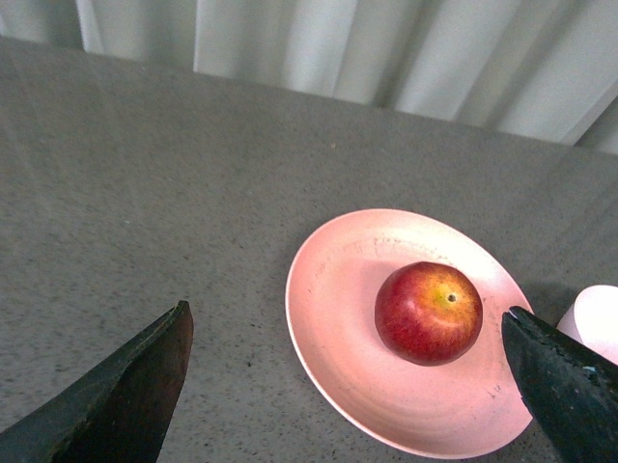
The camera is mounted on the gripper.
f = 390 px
Q1. Suppose the apple is slid to the left in the camera's view while the gripper stays still. Relative to the gripper, is the apple moving away from it or toward it? Format: JSON
A1. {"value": "toward it"}

Q2. If you stood in front of the camera, facing it, which way, right or left, would you turn your head to look straight at the plate seen at (460, 409)? Format: JSON
A2. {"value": "left"}

Q3. If I slice the image with a vertical cut through the gripper, which piece, right or left, would not contain the apple? Format: JSON
A3. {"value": "left"}

